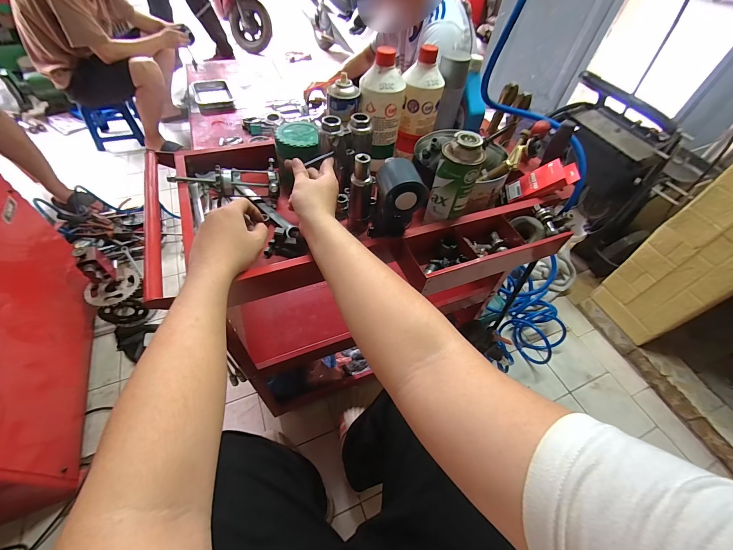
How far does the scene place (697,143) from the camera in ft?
5.893

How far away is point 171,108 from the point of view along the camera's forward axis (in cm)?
227.3

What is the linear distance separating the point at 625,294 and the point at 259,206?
1329 mm

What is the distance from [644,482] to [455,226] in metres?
0.407

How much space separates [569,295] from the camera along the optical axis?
1.398m

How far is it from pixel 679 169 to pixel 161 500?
202.1 cm

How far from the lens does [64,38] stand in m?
1.530

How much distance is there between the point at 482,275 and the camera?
82.8 centimetres

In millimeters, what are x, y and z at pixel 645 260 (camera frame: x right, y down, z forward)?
(955, -50, 1058)

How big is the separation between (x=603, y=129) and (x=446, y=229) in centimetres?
101.3

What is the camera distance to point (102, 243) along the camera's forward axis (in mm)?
1369

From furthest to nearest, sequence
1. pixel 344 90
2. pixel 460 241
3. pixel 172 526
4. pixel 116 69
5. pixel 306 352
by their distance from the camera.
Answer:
pixel 116 69
pixel 306 352
pixel 344 90
pixel 460 241
pixel 172 526

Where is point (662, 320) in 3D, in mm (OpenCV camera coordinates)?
(1040, 162, 1086)

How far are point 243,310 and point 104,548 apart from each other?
63.6cm

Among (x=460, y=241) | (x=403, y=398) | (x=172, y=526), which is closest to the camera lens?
(x=172, y=526)

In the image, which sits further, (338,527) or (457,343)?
(338,527)

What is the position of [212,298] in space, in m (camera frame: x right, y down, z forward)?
(-0.168, 0.025, 0.338)

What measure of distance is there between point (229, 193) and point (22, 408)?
118.4 centimetres

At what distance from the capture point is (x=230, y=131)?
5.819 ft

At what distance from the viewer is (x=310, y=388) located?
0.970m

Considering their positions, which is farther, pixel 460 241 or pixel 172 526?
pixel 460 241

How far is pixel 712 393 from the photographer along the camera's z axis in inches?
42.65
